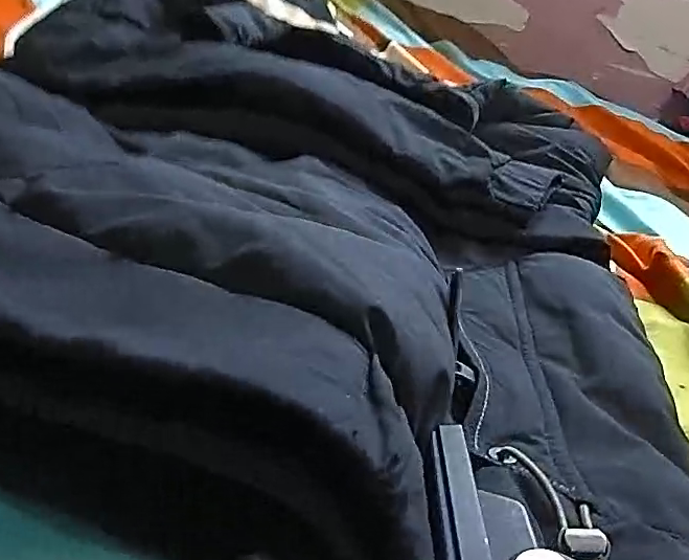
[request] Taking depth into account, what's the distance between the surface at (x=285, y=141) and the surface at (x=150, y=396) in cm?
[reply] 30.0
[request] The surface at (x=463, y=200) is how far from the surface at (x=77, y=213) in cm?
[reply] 30.0
[request] Estimate how far from the lens the surface at (x=463, y=200) is. (Unit: cm)
[reply] 39.5
[request] Roughly how much farther back than the surface at (x=285, y=141) is the surface at (x=525, y=162) in cm?
[reply] 7.2
[request] Camera-to-surface at (x=150, y=396) range in cm?
[reply] 10.4
[request] The surface at (x=607, y=36) or the surface at (x=77, y=213): which one is nearer the camera?
[reply] surface at (x=77, y=213)
[request] Report the depth value at the surface at (x=458, y=43). (Unit: cm)
[reply] 111.0
